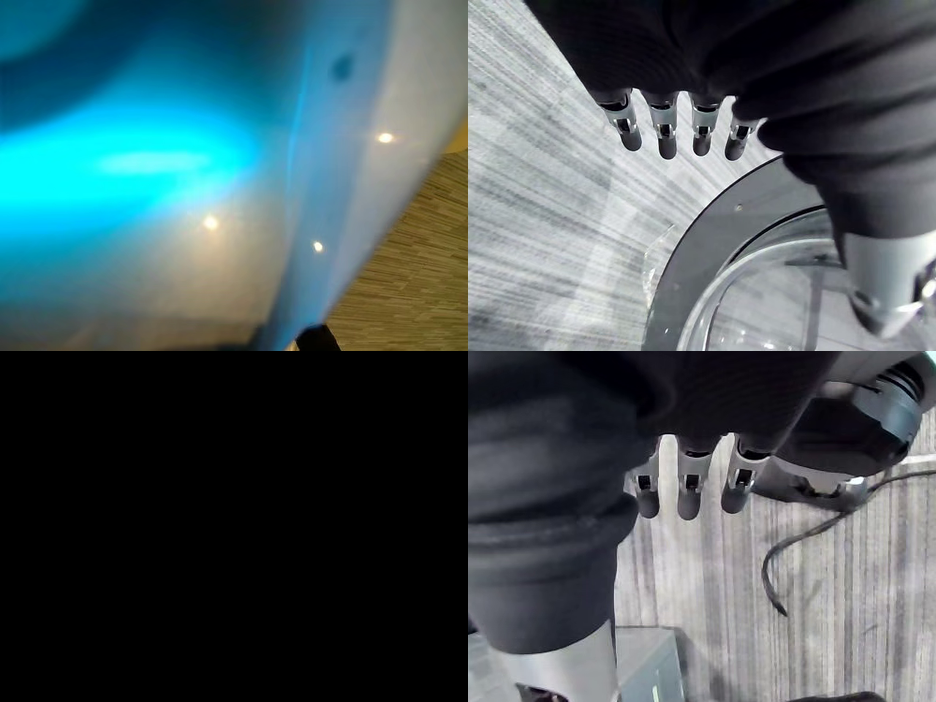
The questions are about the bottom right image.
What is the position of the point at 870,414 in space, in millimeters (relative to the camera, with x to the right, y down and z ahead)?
(104, -69, 185)

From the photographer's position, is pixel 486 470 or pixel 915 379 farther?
pixel 915 379

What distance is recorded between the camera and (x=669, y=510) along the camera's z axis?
20.01 inches

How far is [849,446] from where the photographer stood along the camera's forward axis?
205mm

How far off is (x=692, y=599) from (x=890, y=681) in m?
0.342

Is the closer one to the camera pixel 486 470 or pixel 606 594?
pixel 486 470

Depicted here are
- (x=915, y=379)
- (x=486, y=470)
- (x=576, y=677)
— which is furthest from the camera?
(x=915, y=379)

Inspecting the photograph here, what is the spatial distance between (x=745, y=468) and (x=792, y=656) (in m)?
0.435

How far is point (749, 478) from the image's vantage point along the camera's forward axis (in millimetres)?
147

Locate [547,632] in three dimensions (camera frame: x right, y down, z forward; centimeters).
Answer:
(-3.5, 2.4, 6.1)

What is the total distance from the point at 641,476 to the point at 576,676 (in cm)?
9.7

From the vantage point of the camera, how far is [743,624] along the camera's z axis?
48.2 centimetres

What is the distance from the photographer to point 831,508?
45.6 centimetres

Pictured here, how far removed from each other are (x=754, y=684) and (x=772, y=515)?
297 mm

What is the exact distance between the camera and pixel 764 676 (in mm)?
477

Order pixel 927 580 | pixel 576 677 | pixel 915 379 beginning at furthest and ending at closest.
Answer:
pixel 927 580, pixel 915 379, pixel 576 677

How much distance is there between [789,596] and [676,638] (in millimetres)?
218

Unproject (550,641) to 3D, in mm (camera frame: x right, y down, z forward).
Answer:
(-35, 27, 63)

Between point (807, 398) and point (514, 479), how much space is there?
0.066 meters

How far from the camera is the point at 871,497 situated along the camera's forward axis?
1.463 ft

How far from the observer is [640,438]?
6.3cm

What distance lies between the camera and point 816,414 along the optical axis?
20.2 cm

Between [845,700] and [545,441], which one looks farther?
[845,700]
